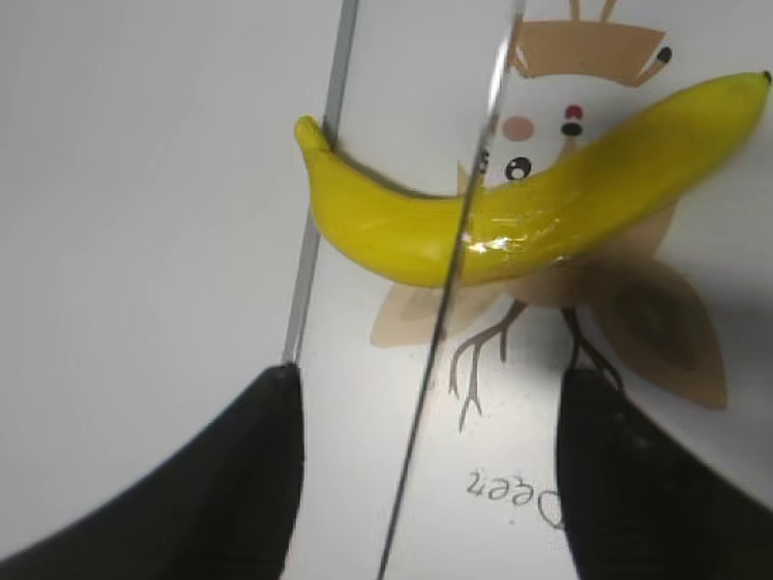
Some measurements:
- A puck slides from the banana at pixel (533, 222) horizontally toward the right border of the image. Will it go over the image's central vertical line?
- no
- Suppose a haze effect is added that grows stronger toward the bottom of the picture; which of the blade at pixel (486, 126) or the banana at pixel (533, 222) looks hazier?
- the banana
- Is less or more of the banana at pixel (533, 222) found on the photo's right half than on its left half?
- more
